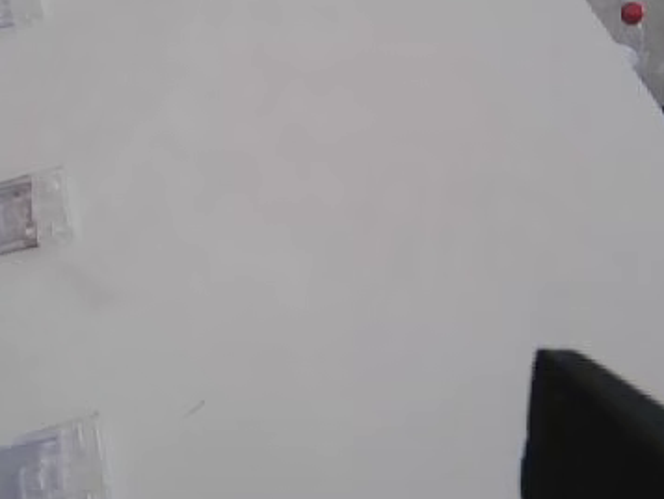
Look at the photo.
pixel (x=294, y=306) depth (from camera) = 36.9cm
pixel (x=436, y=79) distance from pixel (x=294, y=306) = 14.5cm
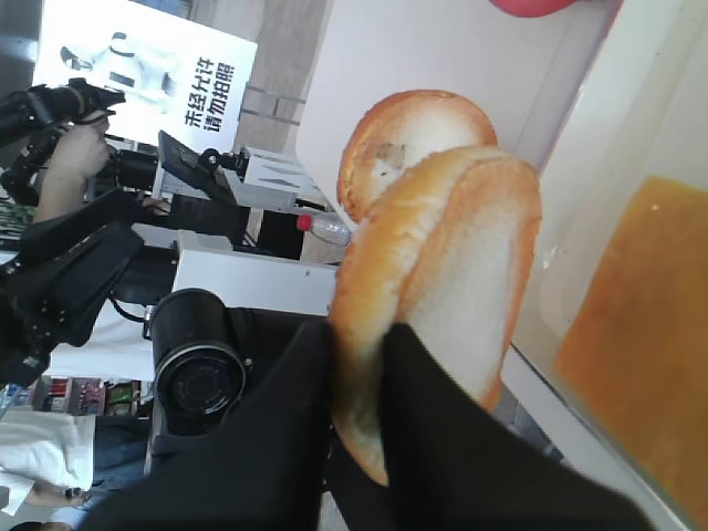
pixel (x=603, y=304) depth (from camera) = 19.2cm
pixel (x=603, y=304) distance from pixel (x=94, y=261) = 27.4cm
